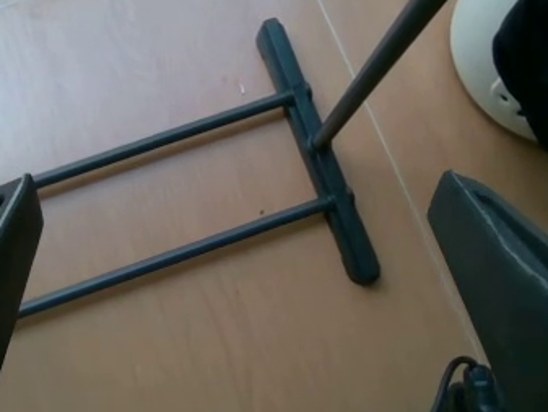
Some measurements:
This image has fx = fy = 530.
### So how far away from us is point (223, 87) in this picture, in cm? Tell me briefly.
In this image, the depth of point (223, 87) is roughly 79cm.

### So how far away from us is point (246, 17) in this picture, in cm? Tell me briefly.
In this image, the depth of point (246, 17) is roughly 83cm.

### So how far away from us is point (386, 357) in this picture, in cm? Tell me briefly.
In this image, the depth of point (386, 357) is roughly 73cm.

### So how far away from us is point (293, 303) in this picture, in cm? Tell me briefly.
In this image, the depth of point (293, 303) is roughly 74cm.

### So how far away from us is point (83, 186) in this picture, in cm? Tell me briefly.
In this image, the depth of point (83, 186) is roughly 74cm.

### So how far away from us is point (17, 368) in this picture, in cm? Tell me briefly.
In this image, the depth of point (17, 368) is roughly 67cm.

